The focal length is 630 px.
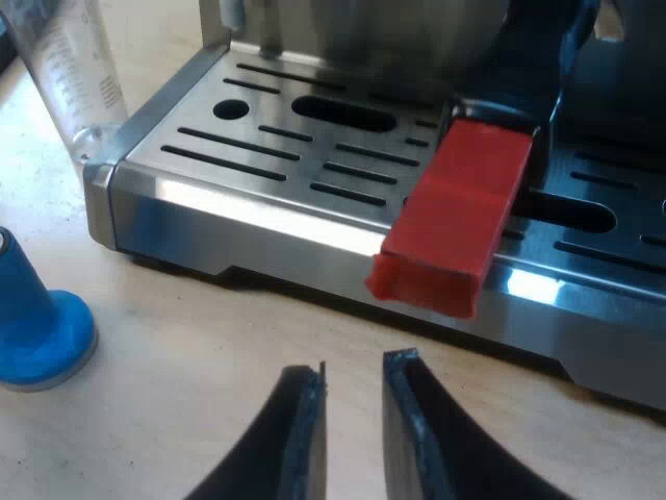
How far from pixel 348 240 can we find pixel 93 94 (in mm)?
189

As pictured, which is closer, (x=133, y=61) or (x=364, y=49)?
(x=364, y=49)

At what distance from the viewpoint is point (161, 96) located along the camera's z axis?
349 mm

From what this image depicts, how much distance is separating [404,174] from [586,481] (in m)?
0.151

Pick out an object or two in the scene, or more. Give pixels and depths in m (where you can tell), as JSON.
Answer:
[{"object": "red block", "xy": [453, 224], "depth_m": 0.131}, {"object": "measuring glass", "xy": [78, 73]}, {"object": "blue tamper", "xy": [36, 323], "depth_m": 0.277}]

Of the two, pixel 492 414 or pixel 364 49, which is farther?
pixel 364 49

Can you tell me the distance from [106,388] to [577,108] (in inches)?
10.36

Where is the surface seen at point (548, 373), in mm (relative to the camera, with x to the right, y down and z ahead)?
(93, 50, 289)

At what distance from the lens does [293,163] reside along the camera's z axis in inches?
11.94

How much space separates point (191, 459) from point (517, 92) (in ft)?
0.643

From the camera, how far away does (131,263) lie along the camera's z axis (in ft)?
1.112

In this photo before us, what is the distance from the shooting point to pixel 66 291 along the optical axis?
1.072 ft

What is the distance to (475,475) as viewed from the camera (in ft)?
0.242

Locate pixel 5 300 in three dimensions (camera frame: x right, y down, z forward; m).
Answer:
(-0.137, 0.016, 0.261)

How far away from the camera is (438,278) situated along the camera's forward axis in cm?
12.6

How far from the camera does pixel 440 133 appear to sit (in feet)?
0.527

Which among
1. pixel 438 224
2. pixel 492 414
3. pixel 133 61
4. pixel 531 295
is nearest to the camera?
pixel 438 224

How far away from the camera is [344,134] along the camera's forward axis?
318 millimetres
